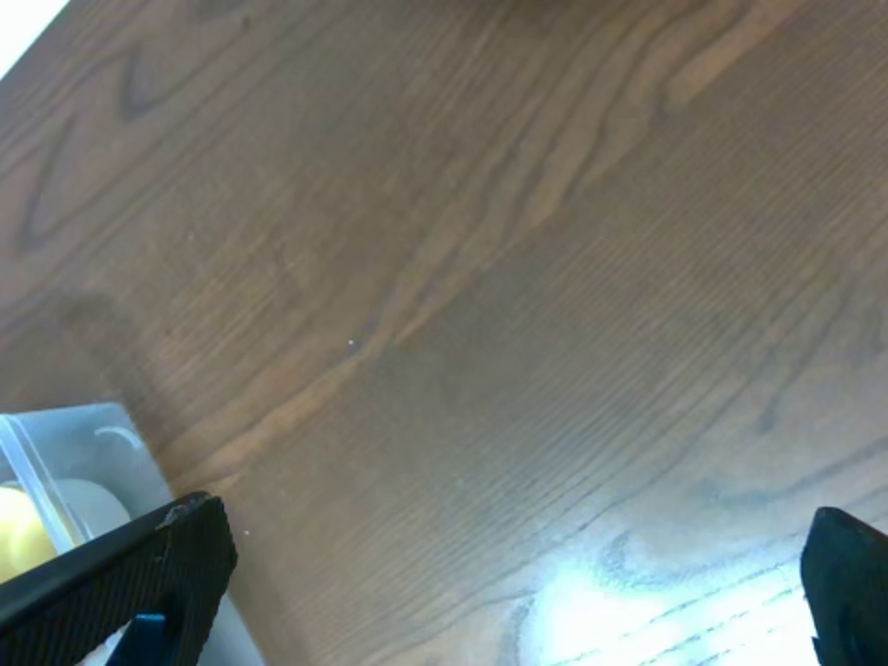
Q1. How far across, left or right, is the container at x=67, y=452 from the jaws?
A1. 28.9 cm to the left

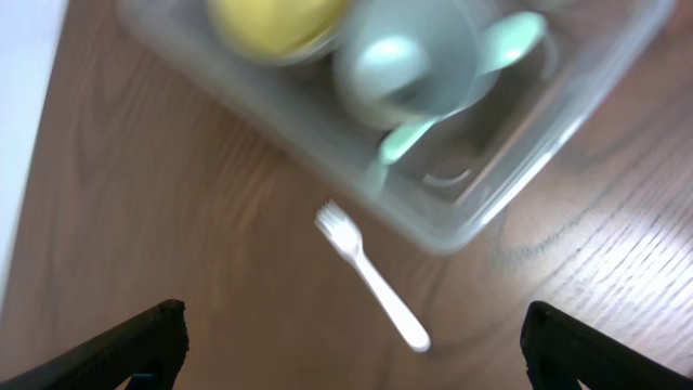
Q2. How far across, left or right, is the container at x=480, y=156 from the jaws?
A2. 11.1 cm to the right

